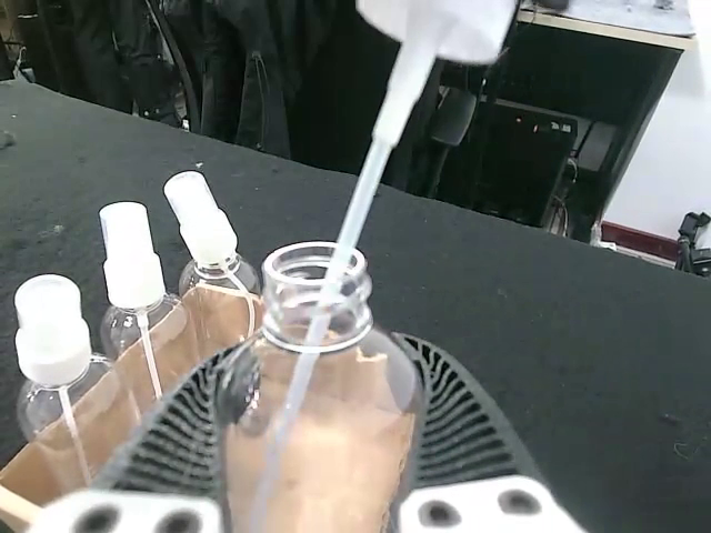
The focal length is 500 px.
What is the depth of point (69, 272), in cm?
35.4
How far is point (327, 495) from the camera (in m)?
0.103
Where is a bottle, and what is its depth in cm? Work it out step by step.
Pixel: (322, 466)
Edge pixels: (220, 388), (421, 386)
Size in pixels = sqrt((421 - 220)^2 + (388 - 386)^2) = 201 px
Real size: about 4.2 cm
Distance = focal length * real size / size in pixels = 500 * 4.2 / 201 = 10.4 cm
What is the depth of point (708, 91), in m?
1.424
